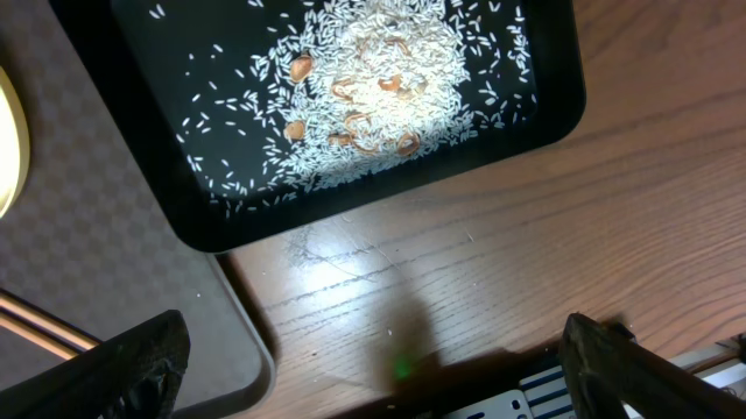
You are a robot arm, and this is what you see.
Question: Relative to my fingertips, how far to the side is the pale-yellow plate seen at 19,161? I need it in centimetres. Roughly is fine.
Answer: Left: 24 cm.

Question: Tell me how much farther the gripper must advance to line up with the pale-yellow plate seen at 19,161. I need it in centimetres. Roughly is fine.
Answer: 17 cm.

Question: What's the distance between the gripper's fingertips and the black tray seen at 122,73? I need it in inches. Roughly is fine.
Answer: 10 in.

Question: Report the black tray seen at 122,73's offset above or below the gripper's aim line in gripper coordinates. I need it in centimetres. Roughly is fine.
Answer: Up: 5 cm.

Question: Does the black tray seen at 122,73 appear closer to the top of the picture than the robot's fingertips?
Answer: Yes.

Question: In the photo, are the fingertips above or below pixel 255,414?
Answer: Above.

